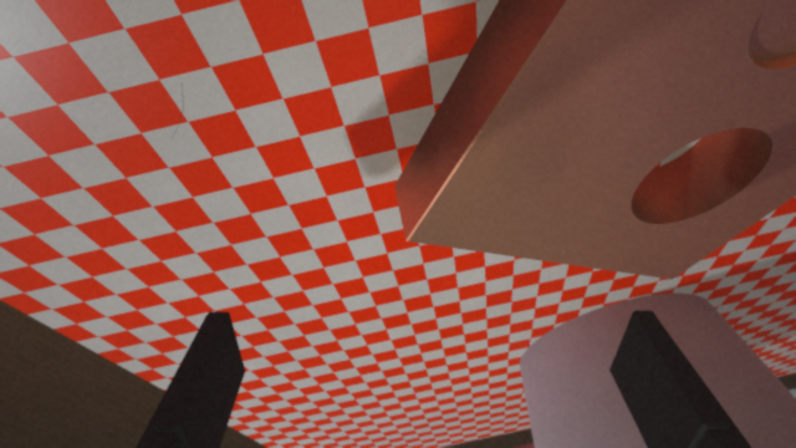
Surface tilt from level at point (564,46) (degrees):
0
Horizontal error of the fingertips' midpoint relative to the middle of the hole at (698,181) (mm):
90
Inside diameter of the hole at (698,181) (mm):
40
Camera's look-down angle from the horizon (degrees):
39
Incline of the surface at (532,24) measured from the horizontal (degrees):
90
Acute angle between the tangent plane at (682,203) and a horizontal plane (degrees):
90
